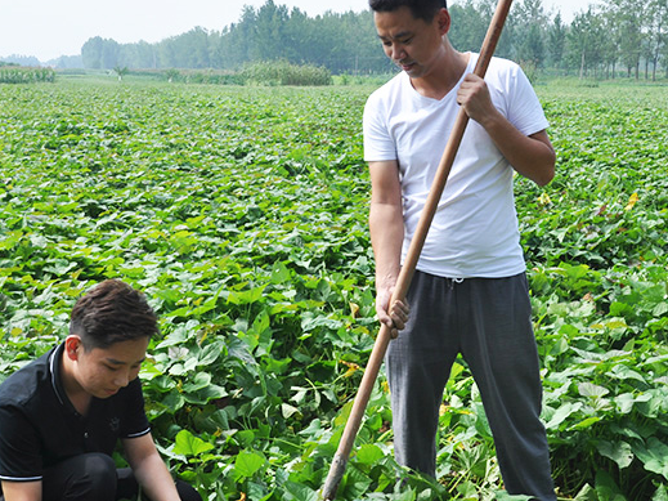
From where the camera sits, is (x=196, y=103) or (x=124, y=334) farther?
(x=196, y=103)

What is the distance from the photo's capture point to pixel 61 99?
2197 cm

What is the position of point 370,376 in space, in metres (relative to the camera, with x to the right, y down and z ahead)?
(0.10, 0.35, 2.16)

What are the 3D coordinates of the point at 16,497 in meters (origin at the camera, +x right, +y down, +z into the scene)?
(-0.85, 0.66, 2.08)

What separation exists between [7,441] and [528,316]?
1486 millimetres

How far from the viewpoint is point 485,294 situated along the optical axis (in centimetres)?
221

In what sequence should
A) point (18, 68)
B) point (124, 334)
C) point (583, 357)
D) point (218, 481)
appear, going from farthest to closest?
point (18, 68) > point (583, 357) > point (218, 481) > point (124, 334)

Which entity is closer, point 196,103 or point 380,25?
point 380,25

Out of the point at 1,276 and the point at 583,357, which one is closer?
the point at 583,357

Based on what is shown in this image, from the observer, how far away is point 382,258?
7.50 ft

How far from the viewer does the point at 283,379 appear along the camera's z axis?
3.65 m

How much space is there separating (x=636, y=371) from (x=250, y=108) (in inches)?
636

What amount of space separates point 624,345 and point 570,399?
1.11 metres

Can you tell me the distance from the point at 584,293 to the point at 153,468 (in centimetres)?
326

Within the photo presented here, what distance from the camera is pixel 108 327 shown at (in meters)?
2.03

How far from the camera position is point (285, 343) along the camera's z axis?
3928 mm

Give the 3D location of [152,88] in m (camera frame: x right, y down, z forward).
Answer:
(-7.95, -7.09, 34.54)

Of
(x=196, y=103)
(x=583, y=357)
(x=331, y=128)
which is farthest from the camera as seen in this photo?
(x=196, y=103)

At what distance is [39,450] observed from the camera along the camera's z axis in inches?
84.5

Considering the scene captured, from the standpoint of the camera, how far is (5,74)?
46.6m

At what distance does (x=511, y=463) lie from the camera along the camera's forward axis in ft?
7.72

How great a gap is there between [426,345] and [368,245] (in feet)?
10.9

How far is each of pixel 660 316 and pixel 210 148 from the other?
7.77 meters
